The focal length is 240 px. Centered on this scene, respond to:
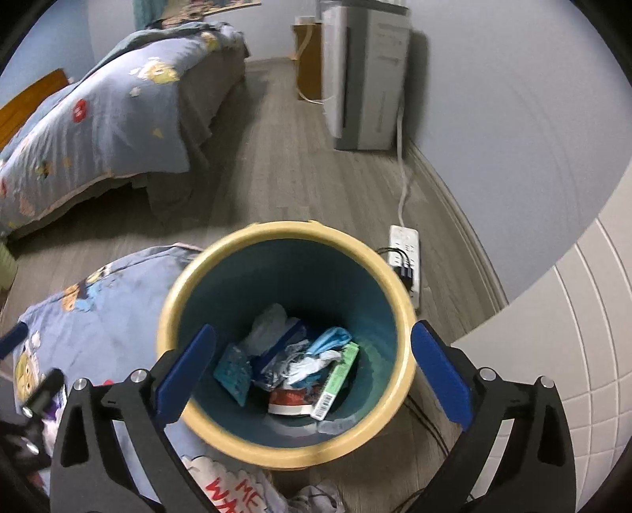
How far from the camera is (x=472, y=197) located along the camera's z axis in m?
0.52

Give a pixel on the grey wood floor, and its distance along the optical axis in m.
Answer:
(277, 178), 0.767 m

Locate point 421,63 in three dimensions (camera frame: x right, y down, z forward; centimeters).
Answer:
(36.2, -65.1, 55.3)

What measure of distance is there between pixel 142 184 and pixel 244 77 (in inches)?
72.91

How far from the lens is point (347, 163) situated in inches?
32.12

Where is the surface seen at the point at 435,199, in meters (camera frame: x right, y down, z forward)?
(0.382, -0.187, 0.678)

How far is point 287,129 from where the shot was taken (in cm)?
98.5

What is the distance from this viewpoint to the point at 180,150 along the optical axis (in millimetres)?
505

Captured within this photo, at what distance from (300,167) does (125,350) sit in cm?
74.8

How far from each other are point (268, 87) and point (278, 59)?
4.289 feet

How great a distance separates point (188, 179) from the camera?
694 mm

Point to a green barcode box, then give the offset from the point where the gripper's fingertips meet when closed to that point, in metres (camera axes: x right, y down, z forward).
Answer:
(336, 381), offset (0.033, 0.144, 0.195)

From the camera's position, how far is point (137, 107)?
0.39 metres

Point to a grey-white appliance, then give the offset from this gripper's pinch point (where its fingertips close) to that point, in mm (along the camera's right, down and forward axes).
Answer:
(363,79), offset (167, -629, 502)

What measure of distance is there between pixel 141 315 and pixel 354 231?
0.52 m

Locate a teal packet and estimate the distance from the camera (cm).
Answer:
(233, 373), 31.4 cm

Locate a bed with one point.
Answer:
[99,118]

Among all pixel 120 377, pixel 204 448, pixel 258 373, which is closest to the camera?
pixel 204 448

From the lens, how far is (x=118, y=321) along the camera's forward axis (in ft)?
0.76

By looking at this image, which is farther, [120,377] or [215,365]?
[215,365]

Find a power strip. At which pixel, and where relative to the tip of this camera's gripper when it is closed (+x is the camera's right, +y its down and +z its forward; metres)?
[405,257], offset (0.216, -0.040, 0.416)

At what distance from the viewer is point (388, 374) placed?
229 millimetres

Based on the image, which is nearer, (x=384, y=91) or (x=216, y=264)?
(x=216, y=264)
